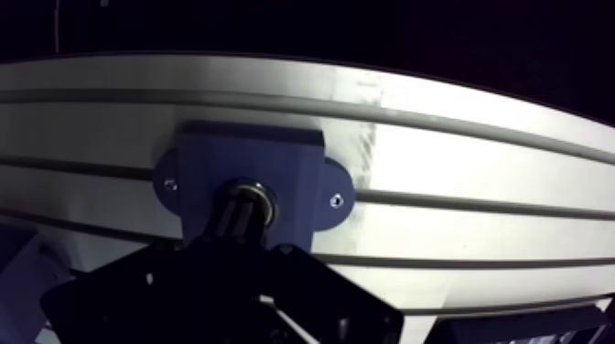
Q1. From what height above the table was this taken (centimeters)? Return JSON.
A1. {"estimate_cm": 18.4}

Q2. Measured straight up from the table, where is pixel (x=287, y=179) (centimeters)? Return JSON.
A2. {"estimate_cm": 2.4}

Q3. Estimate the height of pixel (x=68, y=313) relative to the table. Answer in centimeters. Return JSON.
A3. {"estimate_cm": 12.4}

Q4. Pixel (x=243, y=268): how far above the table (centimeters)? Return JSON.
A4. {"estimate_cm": 9.8}

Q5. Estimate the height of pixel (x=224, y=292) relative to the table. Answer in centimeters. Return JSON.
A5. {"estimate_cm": 11.1}

